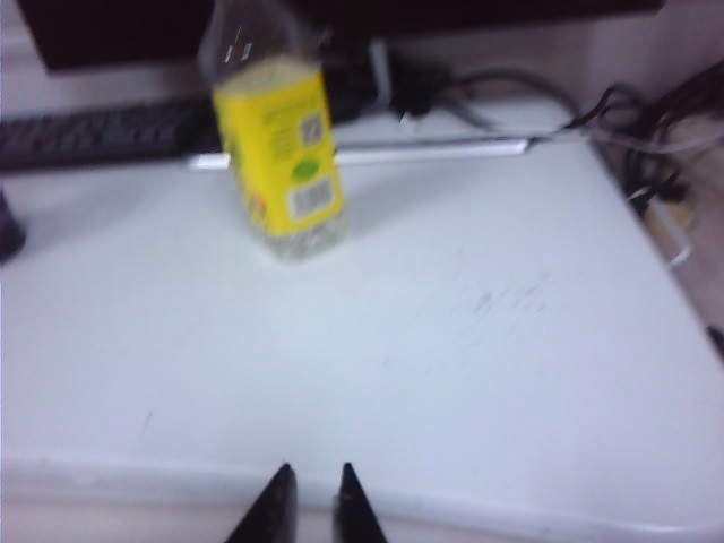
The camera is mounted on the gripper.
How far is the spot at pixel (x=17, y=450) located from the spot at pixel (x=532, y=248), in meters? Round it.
roughly 0.28m

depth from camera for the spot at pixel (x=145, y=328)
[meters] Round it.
Depth: 0.29m.

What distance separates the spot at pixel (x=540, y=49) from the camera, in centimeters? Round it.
Roughly 52cm from the viewpoint.

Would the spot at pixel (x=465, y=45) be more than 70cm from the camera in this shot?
no

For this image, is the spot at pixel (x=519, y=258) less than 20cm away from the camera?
no

